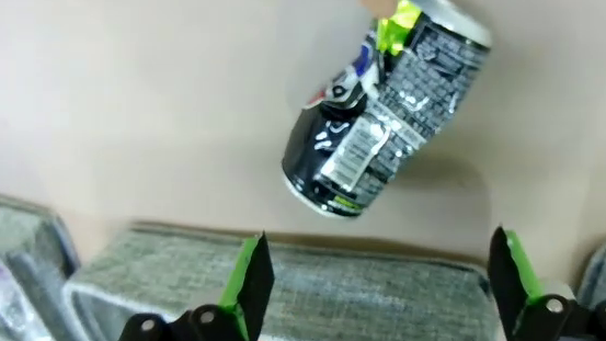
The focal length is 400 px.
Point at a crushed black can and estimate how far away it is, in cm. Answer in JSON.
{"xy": [381, 102], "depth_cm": 17.4}
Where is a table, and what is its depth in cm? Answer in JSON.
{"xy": [163, 63], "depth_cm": 23.4}
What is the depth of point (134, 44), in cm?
23.5
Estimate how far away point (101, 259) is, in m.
0.24
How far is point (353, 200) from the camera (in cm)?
18.7
